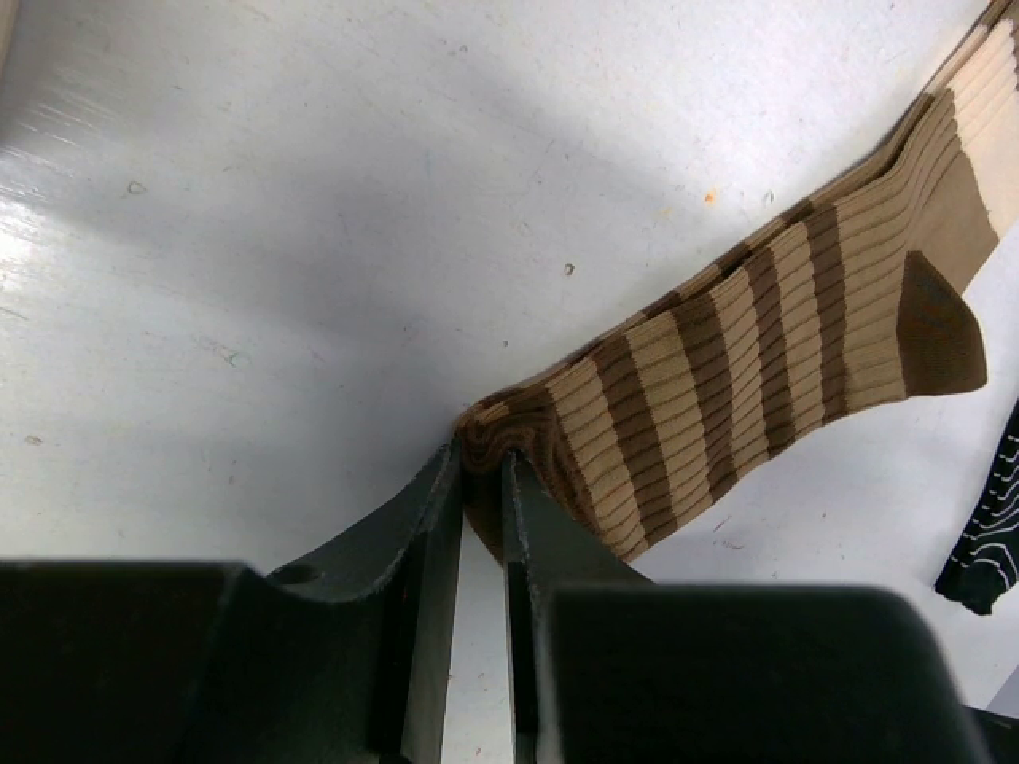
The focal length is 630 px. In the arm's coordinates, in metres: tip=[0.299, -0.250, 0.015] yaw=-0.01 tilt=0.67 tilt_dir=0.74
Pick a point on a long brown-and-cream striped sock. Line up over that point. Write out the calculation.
Long brown-and-cream striped sock: pixel (833, 317)
Spot straight below the gripper: (479, 456)
Error right in the picture ≈ 0.121 m
Error up in the picture ≈ 0.017 m
Picture right, in the arm's axes = (cos(yaw), sin(yaw)) = (cos(-0.01), sin(-0.01)) = (1.000, -0.010)
Picture up, in the arm's axes = (-sin(yaw), cos(yaw)) = (0.010, 1.000)
Move = error right × picture right + error up × picture up = 0.121 × (1.000, -0.010) + 0.017 × (0.010, 1.000) = (0.121, 0.016) m
Goal = tip + move = (0.299, -0.250) + (0.121, 0.016) = (0.420, -0.234) m
Distance to move = √(0.121² + 0.016²) = 0.122 m
Lined up before moving (within 0.02 m)? 0.122 ≥ 0.02, so no
